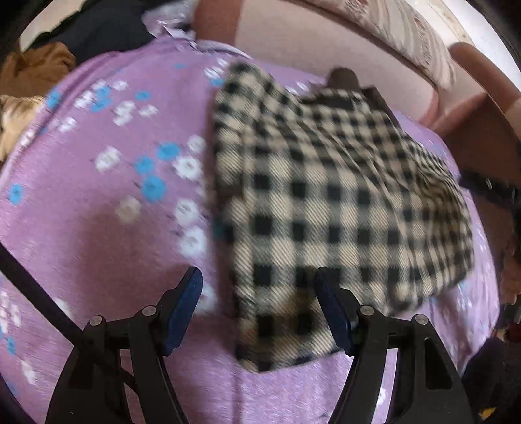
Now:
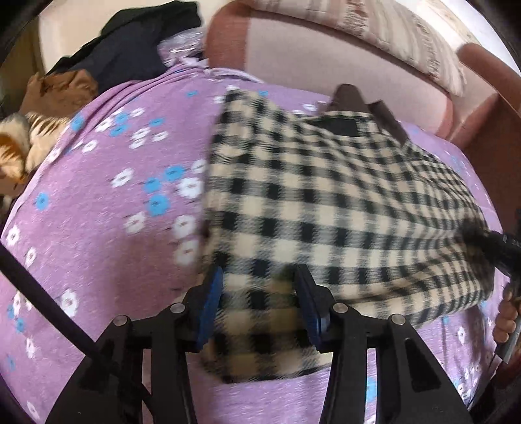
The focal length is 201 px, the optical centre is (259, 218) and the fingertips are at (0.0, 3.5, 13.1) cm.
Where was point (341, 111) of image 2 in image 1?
[338, 94]
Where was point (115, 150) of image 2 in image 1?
[97, 127]
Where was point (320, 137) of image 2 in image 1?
[319, 119]
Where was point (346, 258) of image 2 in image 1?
[354, 248]
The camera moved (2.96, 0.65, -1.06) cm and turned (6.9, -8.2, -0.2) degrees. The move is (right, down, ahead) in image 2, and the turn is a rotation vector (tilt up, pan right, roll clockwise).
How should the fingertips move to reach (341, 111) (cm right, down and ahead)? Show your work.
In image 1: (338, 94)
Lens distortion: too large to triangulate
Depth by eye ≈ 24.0 cm
Right of the camera ≈ 11.8 cm
Down from the camera ≈ -15.2 cm
From the fingertips = (right, down, depth) - fingertips = (11.8, -15.2, 24.0) - (0.0, 3.5, 13.1) = (11.8, -18.7, 10.9) cm
Between the fingers? no
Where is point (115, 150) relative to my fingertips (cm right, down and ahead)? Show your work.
In image 1: (97, 127)
Lens distortion: too large to triangulate
Depth by eye ≈ 19.5 cm
Right of the camera ≈ -18.2 cm
Down from the camera ≈ -8.6 cm
From the fingertips = (right, down, depth) - fingertips = (-18.2, -8.6, 19.5) - (0.0, 3.5, 13.1) = (-18.2, -12.1, 6.4) cm
Between the fingers? no
